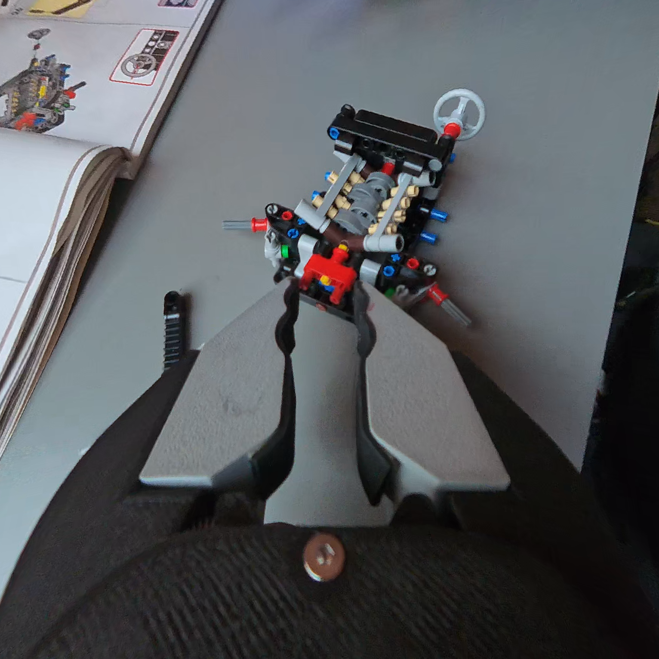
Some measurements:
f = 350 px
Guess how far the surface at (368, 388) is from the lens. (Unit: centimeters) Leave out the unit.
8.3

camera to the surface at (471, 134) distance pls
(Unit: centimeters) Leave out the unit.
15.9

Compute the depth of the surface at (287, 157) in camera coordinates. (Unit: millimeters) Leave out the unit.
209

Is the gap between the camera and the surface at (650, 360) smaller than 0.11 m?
No

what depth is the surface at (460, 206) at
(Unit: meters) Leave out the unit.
0.192

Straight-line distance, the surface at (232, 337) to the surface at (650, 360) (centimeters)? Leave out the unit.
25.3

